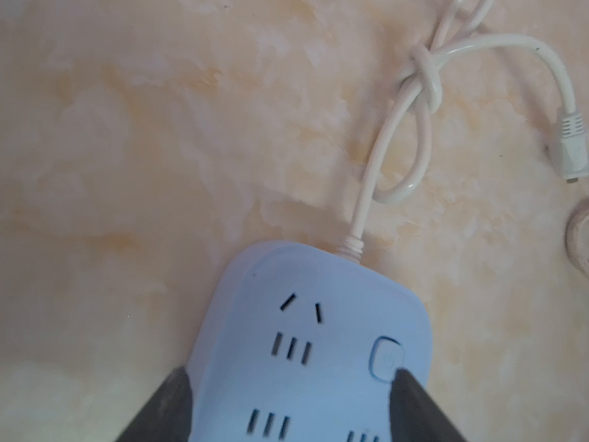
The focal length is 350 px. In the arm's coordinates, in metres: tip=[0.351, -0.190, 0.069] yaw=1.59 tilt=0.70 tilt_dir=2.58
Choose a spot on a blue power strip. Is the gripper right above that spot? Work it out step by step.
Blue power strip: at (321, 312)
Going straight down, the gripper lands at: (255, 354)
Gap right in the image ≈ 0.026 m
Gap up in the image ≈ 0.010 m
Image right, in the arm's axes = (cos(yaw), sin(yaw)) = (cos(1.59), sin(1.59)) = (-0.019, 1.000)
Image up, in the arm's axes = (-sin(yaw), cos(yaw)) = (-1.000, -0.019)
Move = gap right × image right + gap up × image up = 0.026 × (-0.019, 1.000) + 0.010 × (-1.000, -0.019) = (-0.010, 0.026) m
Goal = tip + move = (0.351, -0.190) + (-0.010, 0.026) = (0.341, -0.164) m
Length of the move = √((-0.010)² + 0.026²) = 0.028 m
Lined up (within 0.02 m)? 0.028 ≥ 0.02, so no
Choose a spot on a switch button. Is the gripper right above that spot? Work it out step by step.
Switch button: at (387, 356)
Going straight down, the gripper lands at: (255, 354)
Gap right in the image ≈ 0.056 m
Gap up in the image ≈ -0.008 m
Image right, in the arm's axes = (cos(yaw), sin(yaw)) = (cos(1.59), sin(1.59)) = (-0.019, 1.000)
Image up, in the arm's axes = (-sin(yaw), cos(yaw)) = (-1.000, -0.019)
Move = gap right × image right + gap up × image up = 0.056 × (-0.019, 1.000) + (-0.008) × (-1.000, -0.019) = (0.007, 0.056) m
Goal = tip + move = (0.351, -0.190) + (0.007, 0.056) = (0.358, -0.134) m
Length of the move = √(0.007² + 0.056²) = 0.056 m
Lined up (within 0.02 m)? 0.056 ≥ 0.02, so no
